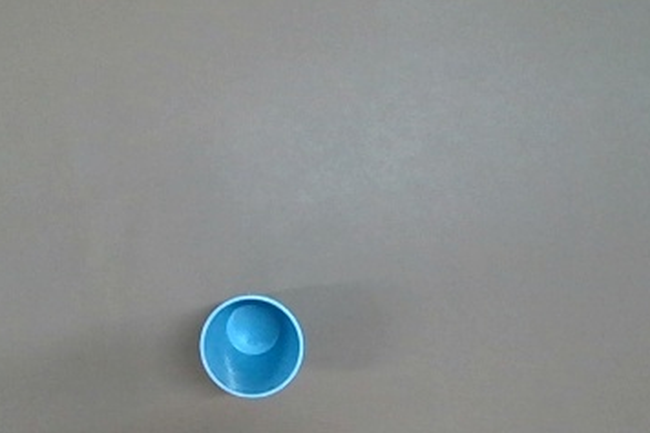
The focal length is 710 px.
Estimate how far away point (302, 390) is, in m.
0.643
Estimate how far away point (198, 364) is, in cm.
64.0
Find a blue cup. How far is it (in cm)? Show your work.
Location: (252, 338)
Edge pixels: (199, 347), (304, 347)
Size in pixels = 304 − 199 = 105 px
Real size ≈ 8.8 cm
Depth = focal length × real size / size in pixels = 710 × 8.8 / 105 = 59.5 cm
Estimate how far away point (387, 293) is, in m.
0.635
